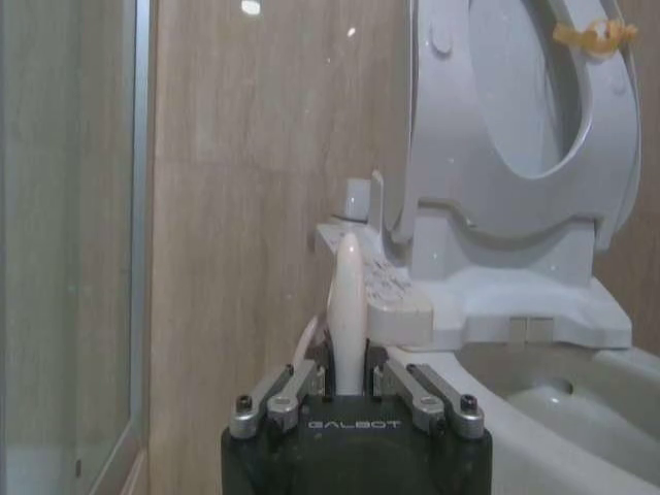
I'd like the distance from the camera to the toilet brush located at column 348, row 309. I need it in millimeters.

178 mm.

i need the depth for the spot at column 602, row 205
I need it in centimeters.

51.6 cm.

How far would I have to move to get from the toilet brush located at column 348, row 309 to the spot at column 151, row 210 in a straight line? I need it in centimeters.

66.8 cm.

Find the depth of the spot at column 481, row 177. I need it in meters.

0.462 m.

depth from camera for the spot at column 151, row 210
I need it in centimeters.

70.9 cm.

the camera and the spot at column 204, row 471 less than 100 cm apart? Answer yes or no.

Yes.

